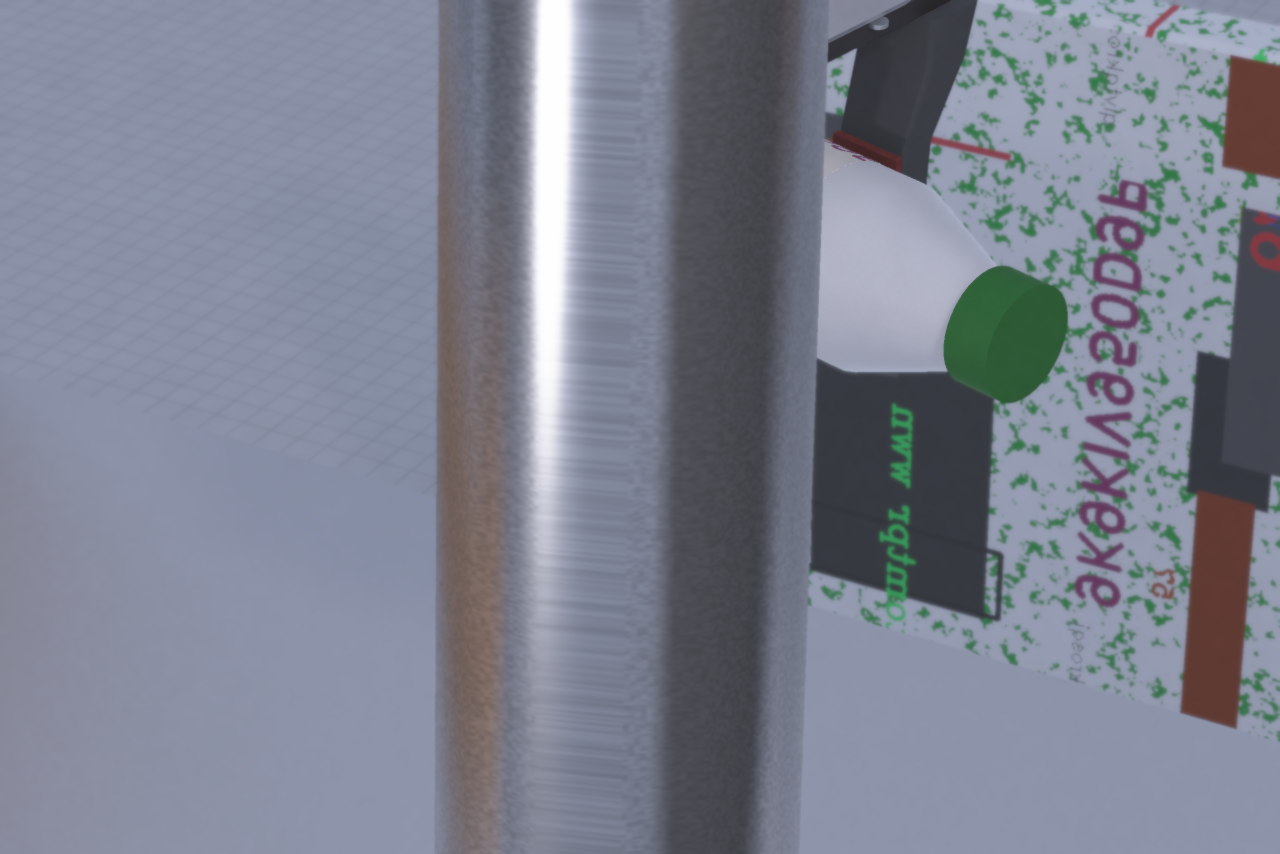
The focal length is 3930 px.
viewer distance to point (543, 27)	56.0 cm
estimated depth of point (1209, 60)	212.1 cm
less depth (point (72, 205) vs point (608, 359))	point (608, 359)
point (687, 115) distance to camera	56.3 cm
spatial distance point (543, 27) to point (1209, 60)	159.9 cm
